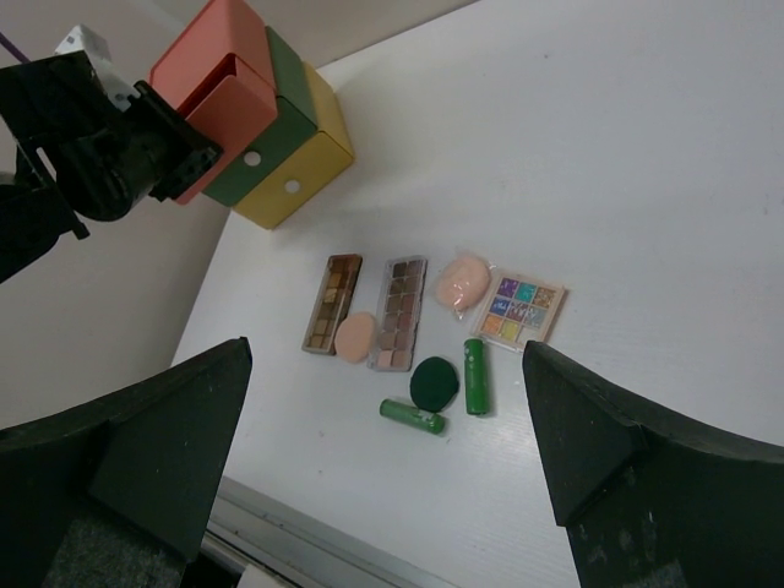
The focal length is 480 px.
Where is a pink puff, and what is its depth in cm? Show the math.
Position in the image: (462, 282)
Opposite edges: (446, 308), (479, 258)
Size in pixels = sqrt((479 - 446)^2 + (308 - 258)^2) = 60 px
Physical size: about 6.0 cm
Distance from the camera = focal length * physical size / size in pixels = 480 * 6.0 / 60 = 48.0 cm
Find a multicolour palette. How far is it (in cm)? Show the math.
Position in the image: (520, 310)
Opposite edges: (505, 346), (528, 278)
Size in pixels = sqrt((528 - 505)^2 + (346 - 278)^2) = 72 px
Physical size: about 6.7 cm
Distance from the camera = focal length * physical size / size in pixels = 480 * 6.7 / 72 = 44.7 cm
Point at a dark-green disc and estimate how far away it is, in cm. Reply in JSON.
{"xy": [434, 384], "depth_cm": 45.9}
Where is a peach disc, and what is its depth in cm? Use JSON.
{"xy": [357, 337], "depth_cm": 54.2}
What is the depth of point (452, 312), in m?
0.486
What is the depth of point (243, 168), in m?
0.652
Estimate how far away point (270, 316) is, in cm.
67.4
